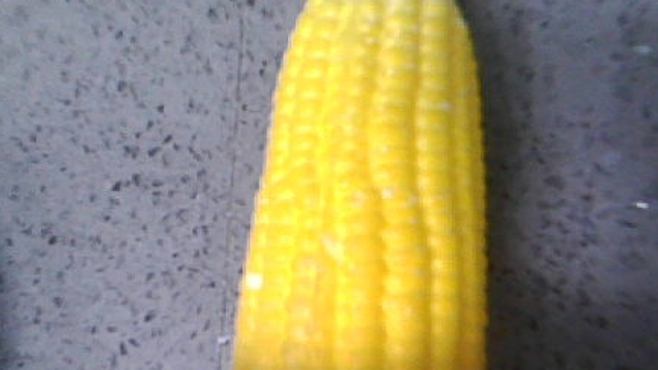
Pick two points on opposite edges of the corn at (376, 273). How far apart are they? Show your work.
True size ≈ 4.5 cm
Endpoints: (246, 268), (484, 278)
Apparent size = sqrt((484 - 246)^2 + (278 - 268)^2) = 238 px
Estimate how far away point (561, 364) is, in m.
0.163
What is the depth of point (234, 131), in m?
0.186
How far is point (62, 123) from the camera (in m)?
0.198
